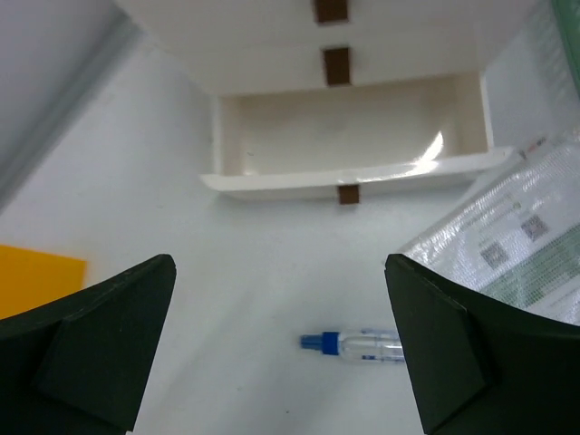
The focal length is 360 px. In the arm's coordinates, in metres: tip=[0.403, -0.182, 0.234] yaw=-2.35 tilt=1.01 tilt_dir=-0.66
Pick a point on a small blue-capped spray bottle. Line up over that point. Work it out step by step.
Small blue-capped spray bottle: pixel (372, 344)
Where the gripper would land: (328, 262)
Offset right in the picture ≈ 0.043 m
Offset up in the picture ≈ -0.084 m
Picture right, in the arm's axes = (cos(yaw), sin(yaw)) = (cos(-2.35), sin(-2.35)) = (-0.703, -0.711)
Picture up, in the arm's axes = (-sin(yaw), cos(yaw)) = (0.711, -0.703)
Move = offset right * picture right + offset up * picture up = 0.043 * (-0.703, -0.711) + (-0.084) * (0.711, -0.703) = (-0.090, 0.028) m
New position = tip + move = (0.403, -0.182) + (-0.090, 0.028) = (0.313, -0.154) m
Length of the move = sqrt((-0.090)^2 + 0.028^2) = 0.094 m
Lined up before the move (within 0.02 m)? 0.094 >= 0.02, so no
